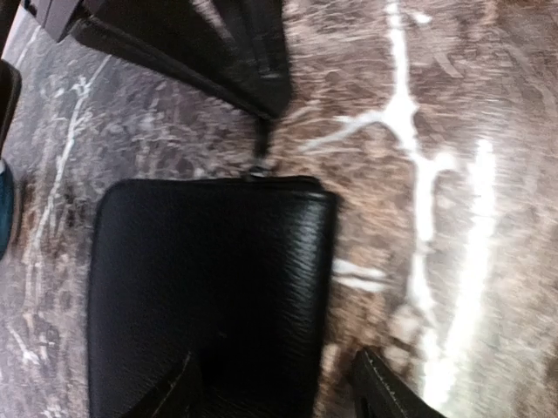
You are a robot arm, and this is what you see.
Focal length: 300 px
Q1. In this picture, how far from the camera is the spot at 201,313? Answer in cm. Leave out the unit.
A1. 9.7

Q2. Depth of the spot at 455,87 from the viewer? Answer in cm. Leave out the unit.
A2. 10.5

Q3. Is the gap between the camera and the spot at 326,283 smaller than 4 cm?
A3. no

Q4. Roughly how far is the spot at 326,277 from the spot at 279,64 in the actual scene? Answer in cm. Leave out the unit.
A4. 7.6

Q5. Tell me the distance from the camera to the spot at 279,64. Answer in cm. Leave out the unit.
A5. 9.8

